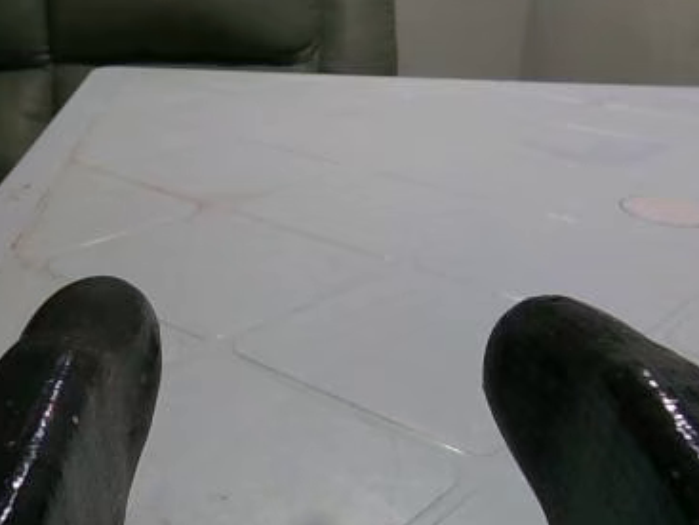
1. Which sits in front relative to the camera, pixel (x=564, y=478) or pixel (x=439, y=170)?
Pixel (x=564, y=478)
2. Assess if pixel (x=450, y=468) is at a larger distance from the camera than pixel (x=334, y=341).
Nope
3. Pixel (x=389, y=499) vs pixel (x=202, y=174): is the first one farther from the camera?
Nope
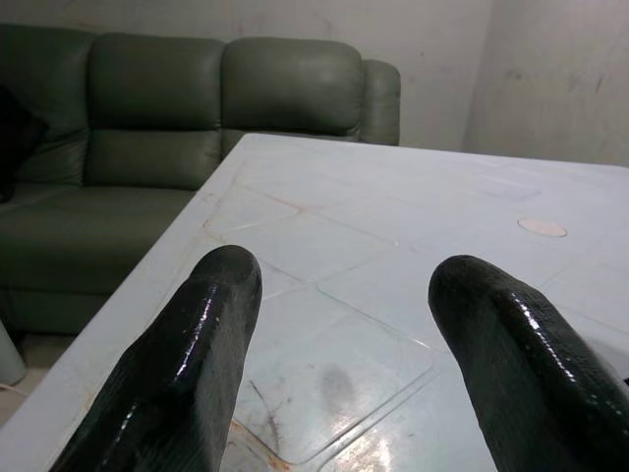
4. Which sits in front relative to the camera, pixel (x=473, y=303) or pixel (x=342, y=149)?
Pixel (x=473, y=303)
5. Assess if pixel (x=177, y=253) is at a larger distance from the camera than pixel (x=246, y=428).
Yep
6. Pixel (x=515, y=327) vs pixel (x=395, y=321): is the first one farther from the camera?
Nope
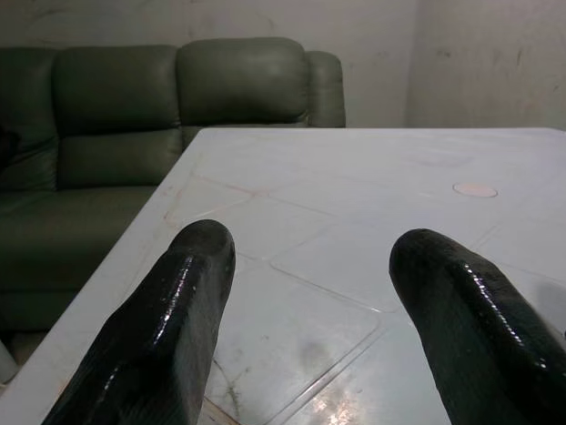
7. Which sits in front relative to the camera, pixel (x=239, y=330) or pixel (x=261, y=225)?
Pixel (x=239, y=330)
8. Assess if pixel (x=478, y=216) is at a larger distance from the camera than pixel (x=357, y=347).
Yep
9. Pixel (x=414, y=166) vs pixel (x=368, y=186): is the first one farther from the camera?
Yep
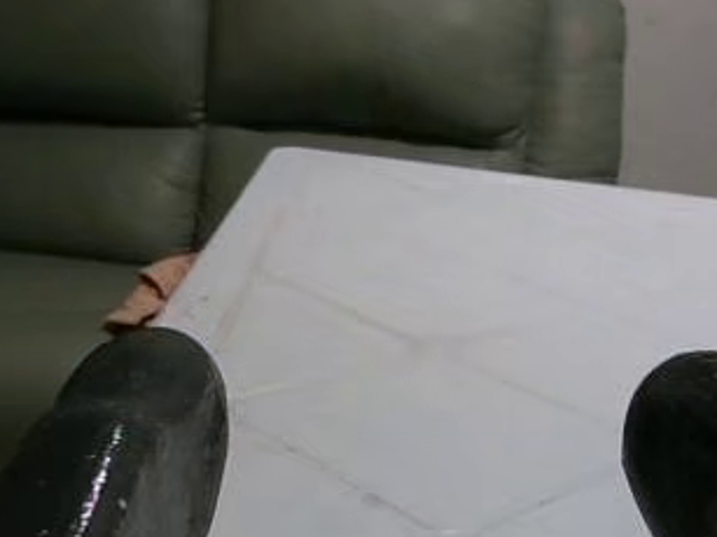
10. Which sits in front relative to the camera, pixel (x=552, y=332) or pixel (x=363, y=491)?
Pixel (x=363, y=491)
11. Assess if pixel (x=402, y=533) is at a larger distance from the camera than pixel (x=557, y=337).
Nope
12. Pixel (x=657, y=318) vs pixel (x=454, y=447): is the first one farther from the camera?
Yep
